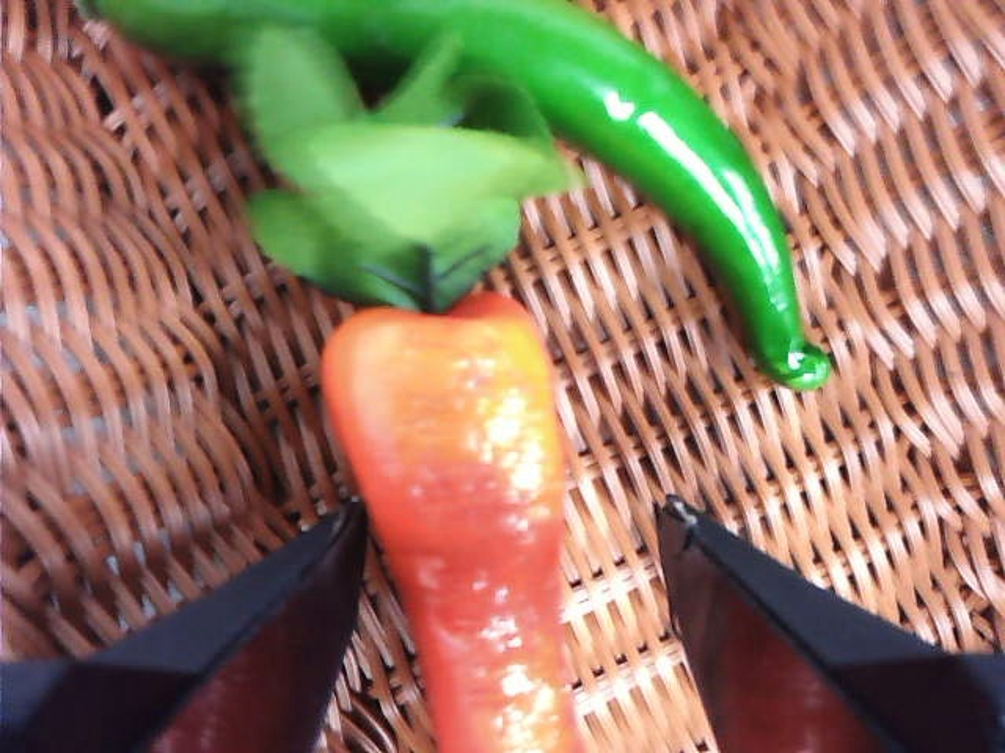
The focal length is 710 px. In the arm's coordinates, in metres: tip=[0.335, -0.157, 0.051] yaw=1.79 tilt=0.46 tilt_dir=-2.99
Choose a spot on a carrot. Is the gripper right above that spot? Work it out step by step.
Carrot: pixel (456, 501)
Spot straight below the gripper: (514, 530)
Offset right in the picture: about -0.011 m
Offset up in the picture: about 0.009 m
Picture right, in the arm's axes = (cos(yaw), sin(yaw)) = (cos(1.79), sin(1.79)) = (-0.217, 0.976)
Picture up, in the arm's axes = (-sin(yaw), cos(yaw)) = (-0.976, -0.217)
Move = offset right * picture right + offset up * picture up = -0.011 * (-0.217, 0.976) + 0.009 * (-0.976, -0.217) = (-0.006, -0.013) m
New position = tip + move = (0.335, -0.157) + (-0.006, -0.013) = (0.329, -0.170) m
Distance to move = sqrt((-0.006)^2 + (-0.013)^2) = 0.014 m
Lined up (within 0.02 m)? 0.014 < 0.02, so yes
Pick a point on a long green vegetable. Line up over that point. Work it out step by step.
Long green vegetable: pixel (660, 141)
Spot straight below the gripper: (514, 530)
Offset right in the picture: about 0.026 m
Offset up in the picture: about 0.074 m
Picture right, in the arm's axes = (cos(yaw), sin(yaw)) = (cos(1.79), sin(1.79)) = (-0.217, 0.976)
Picture up, in the arm's axes = (-sin(yaw), cos(yaw)) = (-0.976, -0.217)
Move = offset right * picture right + offset up * picture up = 0.026 * (-0.217, 0.976) + 0.074 * (-0.976, -0.217) = (-0.078, 0.009) m
New position = tip + move = (0.335, -0.157) + (-0.078, 0.009) = (0.257, -0.148) m
Distance to move = sqrt((-0.078)^2 + 0.009^2) = 0.079 m
Lined up to begin with (within 0.02 m)? 0.079 >= 0.02, so no
